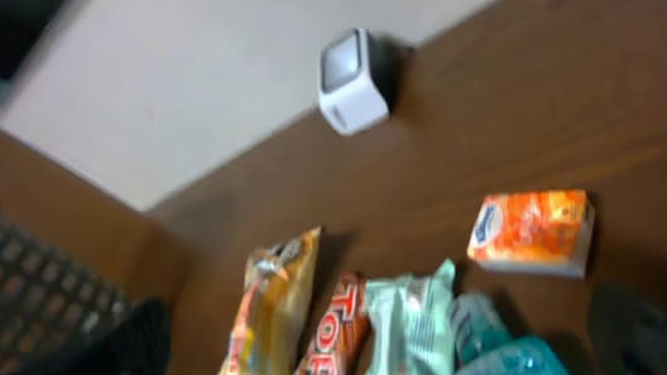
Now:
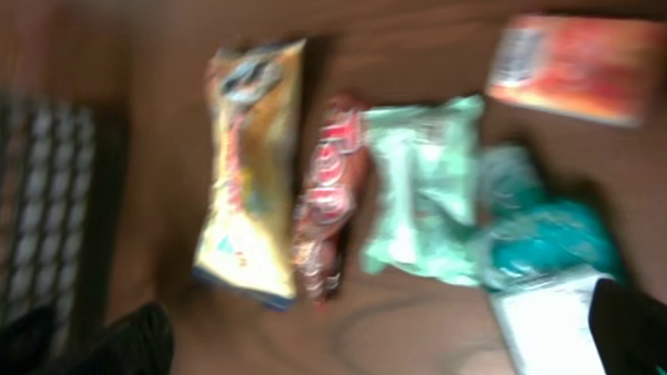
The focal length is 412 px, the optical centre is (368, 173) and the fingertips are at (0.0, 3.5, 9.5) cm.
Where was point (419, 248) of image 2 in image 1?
out of view
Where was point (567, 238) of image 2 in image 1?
[528, 372]
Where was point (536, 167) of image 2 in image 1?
[499, 314]
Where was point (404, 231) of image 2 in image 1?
out of view
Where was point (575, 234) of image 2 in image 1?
[534, 367]
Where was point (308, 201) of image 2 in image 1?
[304, 368]
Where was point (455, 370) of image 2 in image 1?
out of view
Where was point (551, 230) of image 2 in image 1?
[514, 367]
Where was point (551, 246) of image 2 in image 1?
out of view
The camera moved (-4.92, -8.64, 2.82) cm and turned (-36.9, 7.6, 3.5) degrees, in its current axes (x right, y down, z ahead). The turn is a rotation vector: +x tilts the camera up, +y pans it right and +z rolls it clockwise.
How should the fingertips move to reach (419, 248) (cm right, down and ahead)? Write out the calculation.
Match in image 1: out of view, so can't triangulate
Depth ~ 25.8 cm
Right of the camera = (x - centre x) * depth / focal length = (419 - 368) * 25.8 / 412 = 3.2 cm
Down from the camera = (y - centre y) * depth / focal length = (248 - 173) * 25.8 / 412 = 4.7 cm
From the fingertips = (right, down, depth) - fingertips = (3.2, 4.7, 25.8) - (0.0, 3.5, 9.5) = (3.2, 1.2, 16.3) cm
If I closed now, would that point be between the fingertips? no
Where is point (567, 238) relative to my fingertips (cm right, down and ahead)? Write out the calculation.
Match in image 1: (528, 372)
Lens distortion: small
Without the rotation = (528, 372) rotated by (36.9, -7.6, -3.5) degrees = (460, 82)
Shift in y = 82 - 238 = -156 px
Pixels from centre = 82 - 173 = -91 px
Depth = (focal length * move down - pixels from centre * move ahead) / shift = (412 * (-8.64) - (-91) * 2.82) / (-156) = (-3559.68 - (-256.62)) / (-156) = -3303.06 / (-156) = 21.2 cm
Right of the camera = (x - centre x) * depth / focal length = (567 - 368) * 21.2 / 412 = 10.2 cm
Down from the camera = (y - centre y) * depth / focal length = (238 - 173) * 21.2 / 412 = 3.3 cm
From the fingertips = (right, down, depth) - fingertips = (10.2, 3.3, 21.2) - (0.0, 3.5, 9.5) = (10.2, -0.2, 11.7) cm
If I closed now, would that point be between the fingertips? no
